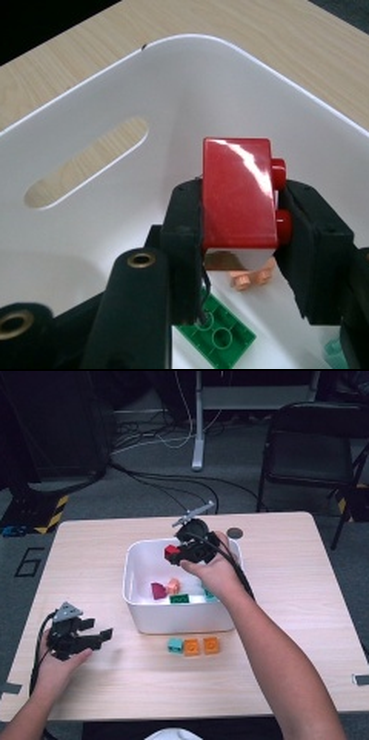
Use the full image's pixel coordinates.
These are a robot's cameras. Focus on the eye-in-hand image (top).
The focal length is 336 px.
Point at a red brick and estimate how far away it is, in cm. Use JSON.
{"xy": [237, 191], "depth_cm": 9.4}
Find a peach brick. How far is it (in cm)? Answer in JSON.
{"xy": [248, 279], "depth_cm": 24.2}
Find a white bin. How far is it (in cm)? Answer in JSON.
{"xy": [348, 162], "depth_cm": 15.6}
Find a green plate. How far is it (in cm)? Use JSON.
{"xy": [217, 335], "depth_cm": 21.6}
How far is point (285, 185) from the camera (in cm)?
10.3
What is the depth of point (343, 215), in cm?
18.6
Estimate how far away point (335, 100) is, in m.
0.338
